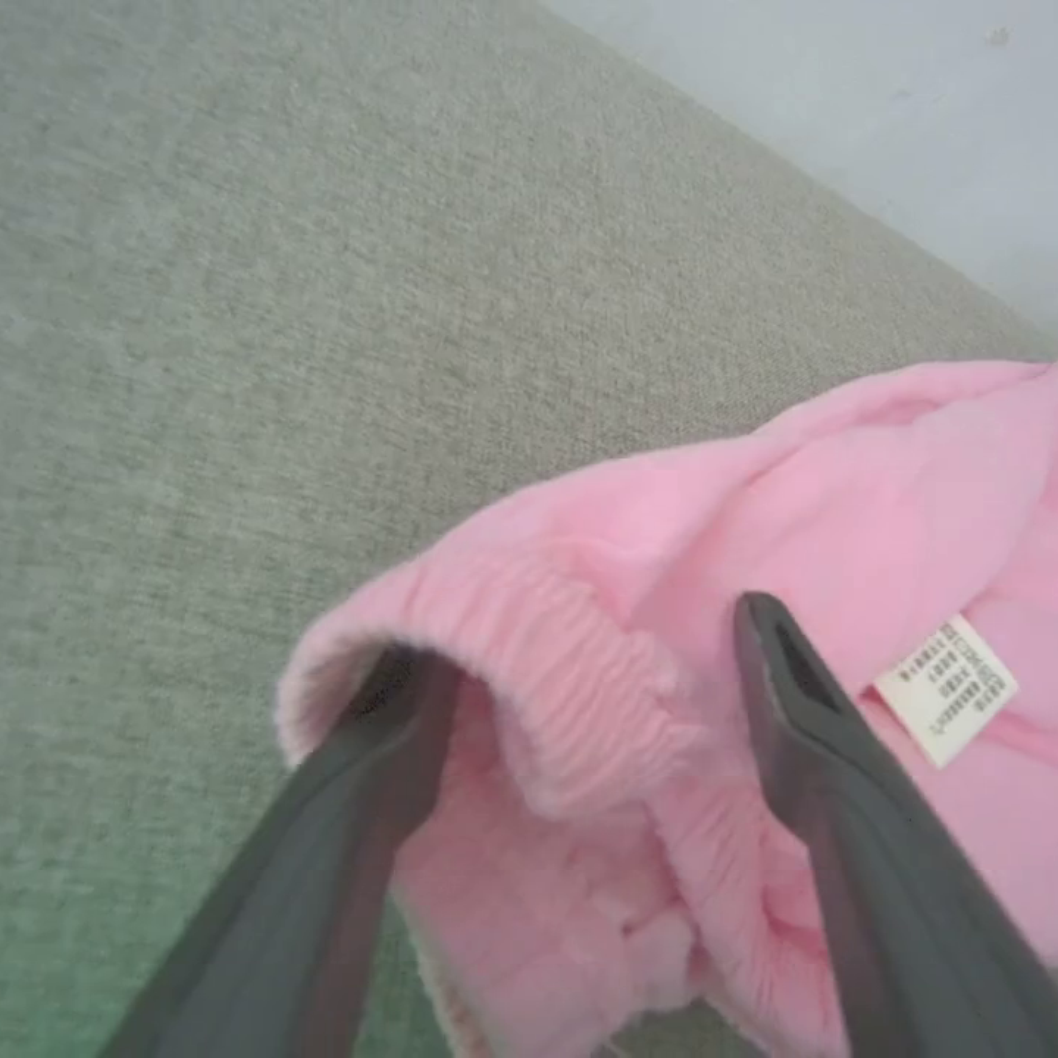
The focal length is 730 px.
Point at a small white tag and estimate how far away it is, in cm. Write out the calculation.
Pixel: (947, 688)
Edges: (917, 651), (980, 729)
Span in the image = √((980 - 917)² + (729 - 651)²) = 100 px
Physical span ≈ 1.7 cm
Distance = focal length · physical span / span in the image = 730 · 1.7 / 100 = 12.4 cm
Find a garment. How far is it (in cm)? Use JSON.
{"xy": [947, 494], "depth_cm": 14.3}
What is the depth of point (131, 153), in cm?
12.1
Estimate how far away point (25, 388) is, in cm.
9.8
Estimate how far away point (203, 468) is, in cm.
10.6
